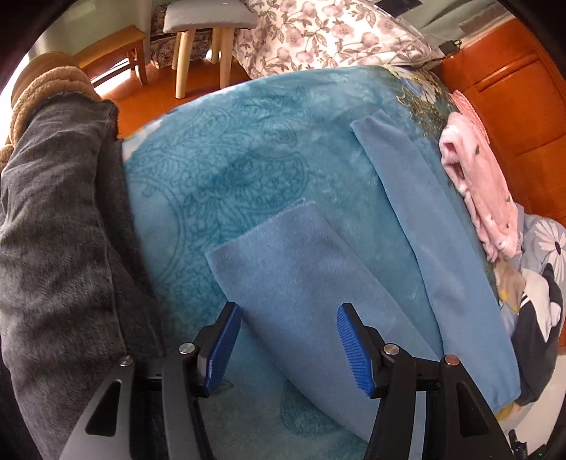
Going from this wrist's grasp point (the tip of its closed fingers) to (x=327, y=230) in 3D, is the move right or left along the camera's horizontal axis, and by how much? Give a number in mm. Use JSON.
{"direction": "right", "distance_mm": 31}

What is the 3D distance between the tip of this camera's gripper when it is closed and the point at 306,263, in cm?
3.4

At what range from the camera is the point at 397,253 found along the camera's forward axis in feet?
0.651

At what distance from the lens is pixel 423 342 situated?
186 mm

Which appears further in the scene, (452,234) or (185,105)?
(452,234)

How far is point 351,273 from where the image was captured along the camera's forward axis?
0.530 feet

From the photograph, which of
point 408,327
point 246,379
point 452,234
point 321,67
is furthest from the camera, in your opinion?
point 321,67

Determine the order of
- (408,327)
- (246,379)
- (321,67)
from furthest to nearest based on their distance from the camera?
(321,67), (408,327), (246,379)

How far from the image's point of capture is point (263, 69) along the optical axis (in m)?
0.559

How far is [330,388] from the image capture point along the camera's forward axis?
13.8cm

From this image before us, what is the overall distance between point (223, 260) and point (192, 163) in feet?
0.245

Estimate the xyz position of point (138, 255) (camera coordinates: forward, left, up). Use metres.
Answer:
(0.119, 0.097, -0.005)

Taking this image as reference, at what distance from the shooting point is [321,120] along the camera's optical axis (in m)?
0.188

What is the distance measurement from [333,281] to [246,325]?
0.068m

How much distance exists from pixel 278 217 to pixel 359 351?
0.339ft

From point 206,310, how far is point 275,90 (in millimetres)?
211

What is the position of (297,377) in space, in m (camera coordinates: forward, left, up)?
(0.136, -0.008, -0.092)

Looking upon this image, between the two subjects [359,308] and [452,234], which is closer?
[359,308]

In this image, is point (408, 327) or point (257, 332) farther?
point (408, 327)

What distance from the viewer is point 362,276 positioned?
165 mm

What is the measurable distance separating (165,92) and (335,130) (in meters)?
0.750

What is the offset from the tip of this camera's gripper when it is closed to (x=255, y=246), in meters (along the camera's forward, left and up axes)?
(0.013, 0.020, 0.036)

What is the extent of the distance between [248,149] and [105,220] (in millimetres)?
120

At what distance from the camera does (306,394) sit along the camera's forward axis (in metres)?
0.136

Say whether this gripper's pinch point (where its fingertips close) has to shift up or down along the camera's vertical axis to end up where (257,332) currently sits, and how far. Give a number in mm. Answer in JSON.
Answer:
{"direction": "down", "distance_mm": 21}

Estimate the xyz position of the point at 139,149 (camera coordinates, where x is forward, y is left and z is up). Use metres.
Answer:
(0.130, 0.116, 0.078)

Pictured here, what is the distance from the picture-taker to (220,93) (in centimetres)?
16.4
